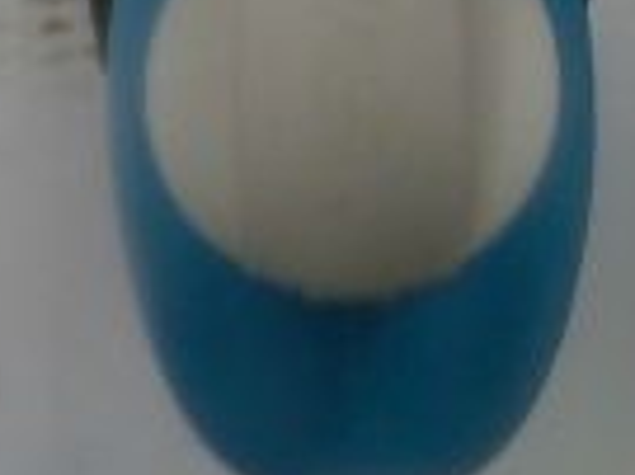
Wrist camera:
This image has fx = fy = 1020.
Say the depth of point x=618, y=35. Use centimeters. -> 34.7
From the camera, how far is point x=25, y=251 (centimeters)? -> 35.9
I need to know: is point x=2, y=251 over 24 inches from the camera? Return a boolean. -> False
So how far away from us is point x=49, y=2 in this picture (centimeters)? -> 35.3
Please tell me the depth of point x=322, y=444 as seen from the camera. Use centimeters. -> 10.9
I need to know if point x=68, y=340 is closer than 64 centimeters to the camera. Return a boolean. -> True
